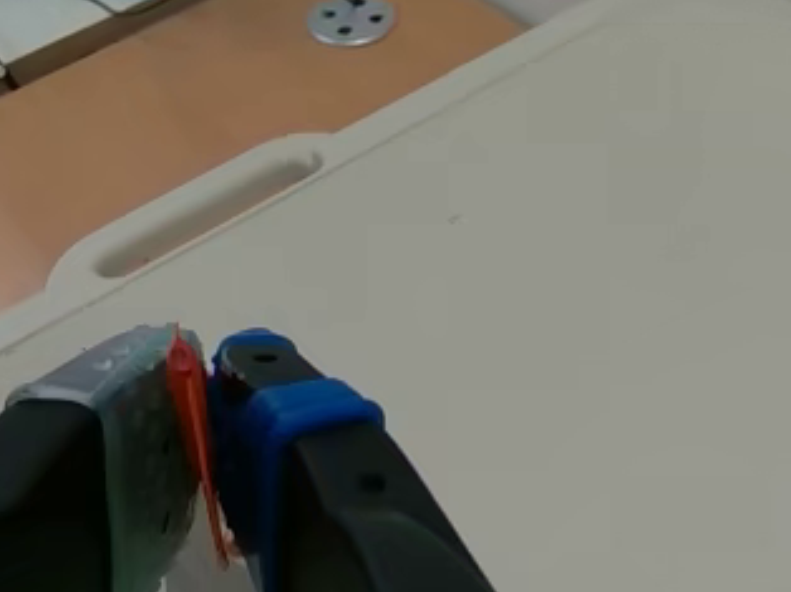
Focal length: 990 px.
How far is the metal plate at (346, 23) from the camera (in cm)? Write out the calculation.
Real size ~ 7.4 cm
Edge pixels: (308, 27), (393, 15)
Apparent size = sqrt((393 - 308)**2 + (27 - 15)**2) = 86 px
Depth = focal length * real size / apparent size = 990 * 7.4 / 86 = 85.2 cm
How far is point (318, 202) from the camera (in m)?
0.391
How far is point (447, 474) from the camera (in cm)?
31.0
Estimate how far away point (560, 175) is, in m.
0.387
